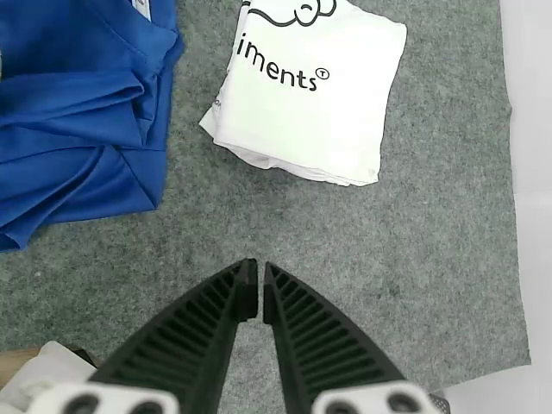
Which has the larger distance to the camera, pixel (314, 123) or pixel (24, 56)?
pixel (314, 123)
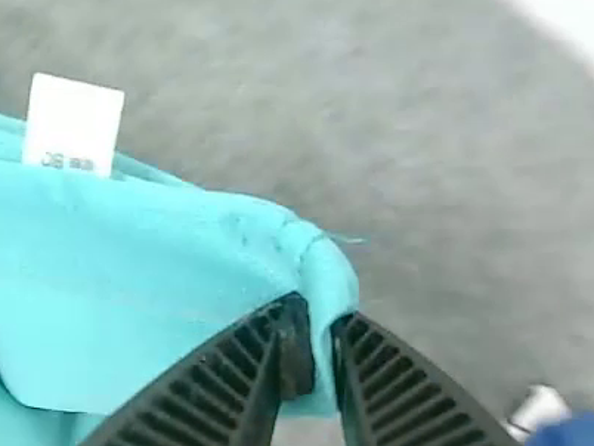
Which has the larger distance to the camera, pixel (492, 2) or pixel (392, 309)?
pixel (492, 2)
